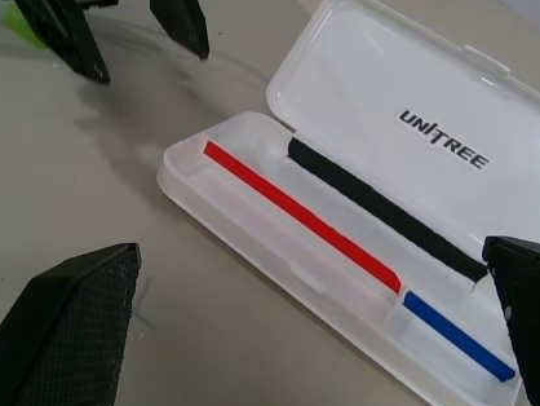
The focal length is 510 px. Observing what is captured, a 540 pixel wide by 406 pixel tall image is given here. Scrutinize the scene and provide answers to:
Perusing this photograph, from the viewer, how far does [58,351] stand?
65mm

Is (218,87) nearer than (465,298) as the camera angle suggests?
No

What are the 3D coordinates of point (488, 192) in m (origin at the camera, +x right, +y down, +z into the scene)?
(0.124, -0.006, 0.288)

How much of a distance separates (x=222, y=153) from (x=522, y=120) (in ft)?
0.550

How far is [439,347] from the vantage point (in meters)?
0.237

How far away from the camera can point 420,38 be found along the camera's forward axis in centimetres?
29.8

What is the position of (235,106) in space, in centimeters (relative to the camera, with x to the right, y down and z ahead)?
(-2.3, -6.6, 35.1)

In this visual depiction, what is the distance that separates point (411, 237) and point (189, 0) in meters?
0.176

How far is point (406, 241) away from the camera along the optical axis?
0.952ft

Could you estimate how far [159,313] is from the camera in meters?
0.212

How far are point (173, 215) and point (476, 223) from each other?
0.556 feet

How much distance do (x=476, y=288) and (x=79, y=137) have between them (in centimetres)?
23.4

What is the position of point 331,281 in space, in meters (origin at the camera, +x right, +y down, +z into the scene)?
(0.029, 0.037, 0.238)

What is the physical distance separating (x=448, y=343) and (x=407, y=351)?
3.7cm

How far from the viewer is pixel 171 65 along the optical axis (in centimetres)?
36.5

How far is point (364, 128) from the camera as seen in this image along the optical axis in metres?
0.305

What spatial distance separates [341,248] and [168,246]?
3.38 inches

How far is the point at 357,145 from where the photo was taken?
0.304 m

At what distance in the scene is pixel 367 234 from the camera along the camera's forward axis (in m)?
0.283
